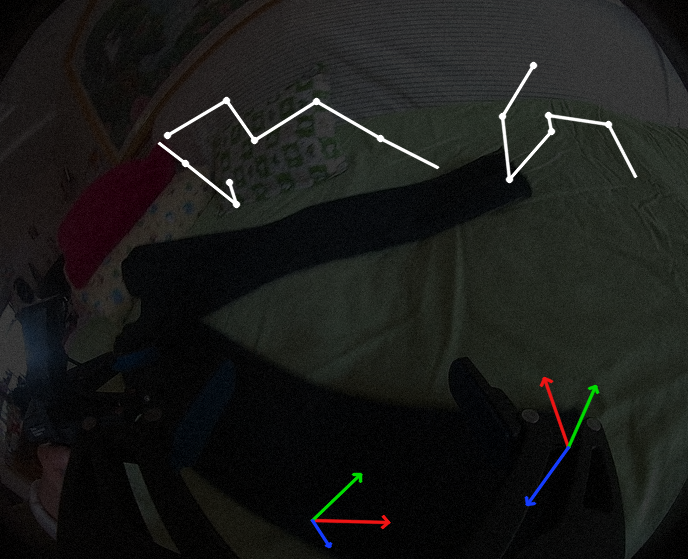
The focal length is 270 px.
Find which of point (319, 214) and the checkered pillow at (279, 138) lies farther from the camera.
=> My answer is the checkered pillow at (279, 138).
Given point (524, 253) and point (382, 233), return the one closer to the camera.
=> Point (524, 253) sits closer.
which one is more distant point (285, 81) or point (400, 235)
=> That's point (285, 81).
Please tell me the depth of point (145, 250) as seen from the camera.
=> Point (145, 250) sits about 36.4 centimetres away.
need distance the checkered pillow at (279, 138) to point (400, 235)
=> 32.1 centimetres
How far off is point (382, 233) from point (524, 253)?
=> Estimated: 15.7 centimetres.
